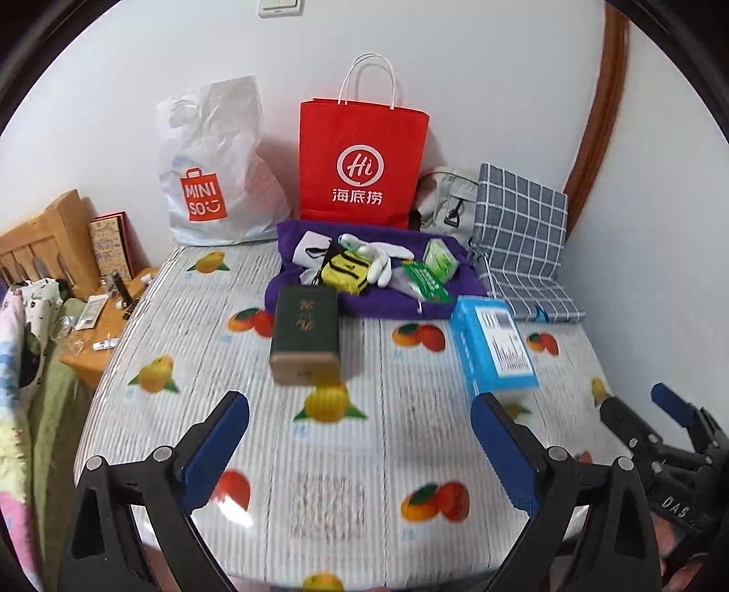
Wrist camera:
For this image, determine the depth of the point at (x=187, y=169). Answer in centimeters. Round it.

That's 35cm.

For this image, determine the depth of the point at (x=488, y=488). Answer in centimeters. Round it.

That's 27cm.

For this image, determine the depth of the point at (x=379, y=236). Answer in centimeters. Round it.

That's 54cm.

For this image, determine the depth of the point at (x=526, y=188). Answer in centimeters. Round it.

That's 47cm.

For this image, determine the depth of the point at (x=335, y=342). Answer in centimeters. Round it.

That's 31cm.

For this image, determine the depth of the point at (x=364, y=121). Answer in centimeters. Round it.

That's 40cm.

